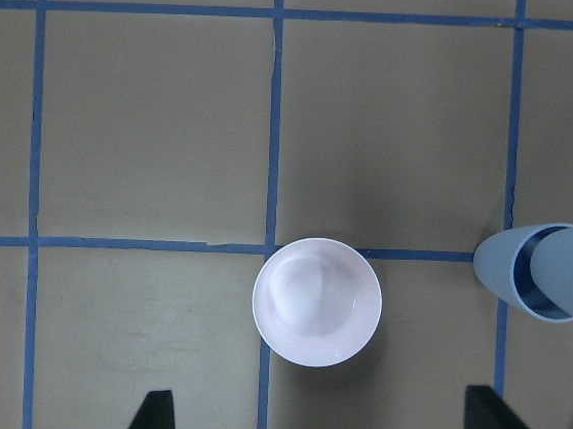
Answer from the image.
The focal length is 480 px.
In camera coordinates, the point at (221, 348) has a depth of 48.2cm.
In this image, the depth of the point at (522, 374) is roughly 48.6cm.
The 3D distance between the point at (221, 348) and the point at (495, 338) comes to 28.0cm.
